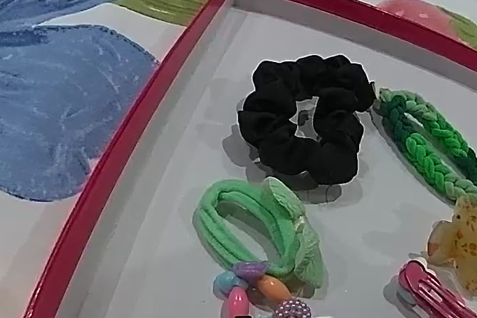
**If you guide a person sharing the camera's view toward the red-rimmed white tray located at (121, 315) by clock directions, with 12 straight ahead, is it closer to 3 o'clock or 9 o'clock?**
9 o'clock

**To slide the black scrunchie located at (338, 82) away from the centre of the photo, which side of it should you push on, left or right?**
left

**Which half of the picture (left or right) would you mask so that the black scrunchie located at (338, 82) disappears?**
right

